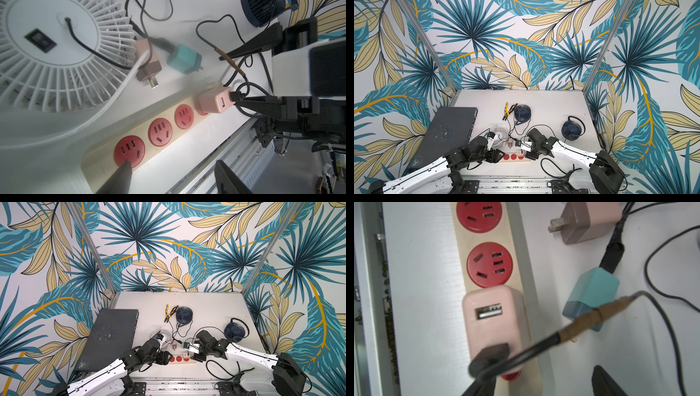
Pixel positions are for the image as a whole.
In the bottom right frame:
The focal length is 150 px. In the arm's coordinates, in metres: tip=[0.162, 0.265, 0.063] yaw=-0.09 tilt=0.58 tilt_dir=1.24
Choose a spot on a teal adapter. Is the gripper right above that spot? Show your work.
Teal adapter: pixel (590, 294)
Going straight down, the gripper lands at: (539, 357)
Offset right in the image ≈ 0.040 m
Offset up in the image ≈ 0.050 m
Image right, in the arm's axes = (cos(yaw), sin(yaw)) = (cos(-0.09), sin(-0.09)) = (0.996, -0.090)
Image up, in the arm's axes = (-sin(yaw), cos(yaw)) = (0.090, 0.996)
Move = offset right · image right + offset up · image up = 0.040 · (0.996, -0.090) + 0.050 · (0.090, 0.996) = (0.044, 0.046) m
New position = tip + move = (0.162, 0.265) + (0.044, 0.046) = (0.206, 0.311) m
Distance to move = √(0.044² + 0.046²) = 0.064 m
Lined up (within 0.02 m)? 0.064 ≥ 0.02, so no
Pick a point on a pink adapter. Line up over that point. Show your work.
Pink adapter: pixel (493, 319)
Going straight down, the gripper lands at: (539, 357)
Offset right in the image ≈ -0.029 m
Offset up in the image ≈ 0.035 m
Image right, in the arm's axes = (cos(yaw), sin(yaw)) = (cos(-0.09), sin(-0.09)) = (0.996, -0.090)
Image up, in the arm's axes = (-sin(yaw), cos(yaw)) = (0.090, 0.996)
Move = offset right · image right + offset up · image up = -0.029 · (0.996, -0.090) + 0.035 · (0.090, 0.996) = (-0.026, 0.037) m
New position = tip + move = (0.162, 0.265) + (-0.026, 0.037) = (0.136, 0.302) m
Distance to move = √((-0.026)² + 0.037²) = 0.045 m
Lined up before the move (within 0.02 m)? 0.045 ≥ 0.02, so no
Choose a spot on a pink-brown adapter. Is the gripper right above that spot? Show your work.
Pink-brown adapter: pixel (589, 218)
Going straight down, the gripper lands at: (539, 357)
Offset right in the image ≈ 0.039 m
Offset up in the image ≈ 0.109 m
Image right, in the arm's axes = (cos(yaw), sin(yaw)) = (cos(-0.09), sin(-0.09)) = (0.996, -0.090)
Image up, in the arm's axes = (-sin(yaw), cos(yaw)) = (0.090, 0.996)
Move = offset right · image right + offset up · image up = 0.039 · (0.996, -0.090) + 0.109 · (0.090, 0.996) = (0.049, 0.105) m
New position = tip + move = (0.162, 0.265) + (0.049, 0.105) = (0.211, 0.370) m
Distance to move = √(0.049² + 0.105²) = 0.116 m
Lined up (within 0.02 m)? 0.116 ≥ 0.02, so no
